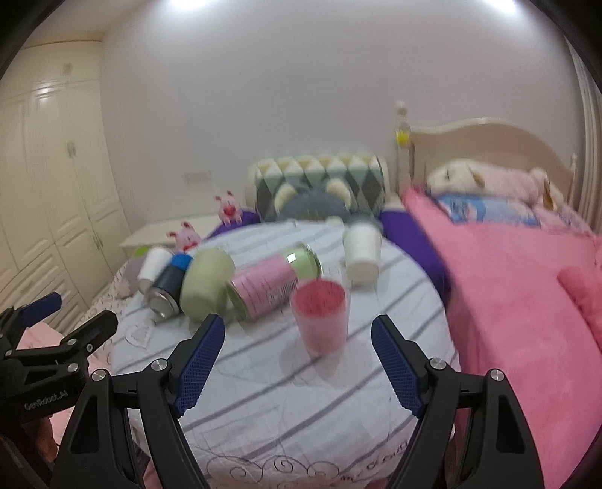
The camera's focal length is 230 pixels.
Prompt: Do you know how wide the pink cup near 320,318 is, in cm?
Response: 5.5 centimeters wide.

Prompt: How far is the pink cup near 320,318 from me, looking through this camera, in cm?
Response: The depth is 21.6 centimeters.

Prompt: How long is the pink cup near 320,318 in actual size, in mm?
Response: around 87 millimeters

